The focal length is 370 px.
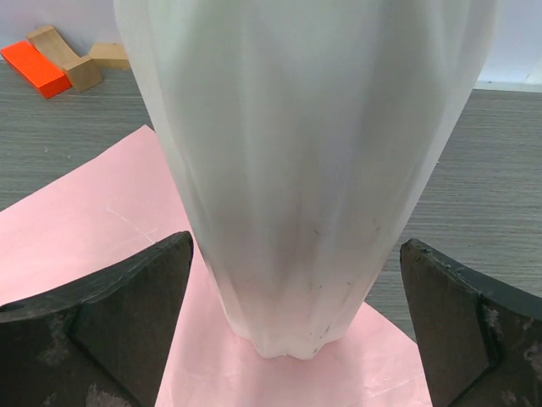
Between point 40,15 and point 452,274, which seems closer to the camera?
point 452,274

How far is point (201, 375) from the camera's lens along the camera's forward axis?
8.27 inches

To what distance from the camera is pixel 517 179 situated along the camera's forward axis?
28.3cm

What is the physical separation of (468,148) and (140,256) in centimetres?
28.6

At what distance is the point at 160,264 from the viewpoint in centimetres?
12.4

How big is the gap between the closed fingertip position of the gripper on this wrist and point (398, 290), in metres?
0.120

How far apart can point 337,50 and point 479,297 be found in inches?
2.56

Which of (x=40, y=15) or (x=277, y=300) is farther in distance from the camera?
(x=40, y=15)

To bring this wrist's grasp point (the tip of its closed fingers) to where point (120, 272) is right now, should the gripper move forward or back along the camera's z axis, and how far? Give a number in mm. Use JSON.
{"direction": "back", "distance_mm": 43}

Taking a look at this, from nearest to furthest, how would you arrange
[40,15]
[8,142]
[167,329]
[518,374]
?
[518,374] < [167,329] < [8,142] < [40,15]

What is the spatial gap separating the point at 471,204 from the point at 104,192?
0.278 m

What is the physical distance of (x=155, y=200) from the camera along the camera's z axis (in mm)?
278

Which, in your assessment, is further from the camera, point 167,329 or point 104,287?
point 167,329

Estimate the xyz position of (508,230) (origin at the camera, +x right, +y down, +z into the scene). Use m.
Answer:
(0.177, 0.020, 0.257)

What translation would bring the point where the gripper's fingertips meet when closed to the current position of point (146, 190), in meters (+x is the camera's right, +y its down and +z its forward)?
(-0.103, -0.027, 0.135)

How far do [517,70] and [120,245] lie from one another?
0.412m

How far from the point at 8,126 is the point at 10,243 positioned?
0.121 metres

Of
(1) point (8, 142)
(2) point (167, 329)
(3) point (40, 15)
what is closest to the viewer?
(2) point (167, 329)

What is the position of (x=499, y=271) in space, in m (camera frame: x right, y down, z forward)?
(0.158, 0.047, 0.239)

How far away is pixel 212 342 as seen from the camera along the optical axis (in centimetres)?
22.0

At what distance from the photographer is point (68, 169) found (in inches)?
11.71

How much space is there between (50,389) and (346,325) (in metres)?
0.143

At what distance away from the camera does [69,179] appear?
29.1 cm

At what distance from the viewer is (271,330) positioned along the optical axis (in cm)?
16.7

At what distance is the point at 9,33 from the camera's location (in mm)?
377

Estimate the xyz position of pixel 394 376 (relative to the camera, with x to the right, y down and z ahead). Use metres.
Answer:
(0.071, 0.100, 0.204)

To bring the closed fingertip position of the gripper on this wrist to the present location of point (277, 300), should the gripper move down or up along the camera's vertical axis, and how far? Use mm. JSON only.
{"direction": "down", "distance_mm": 19}
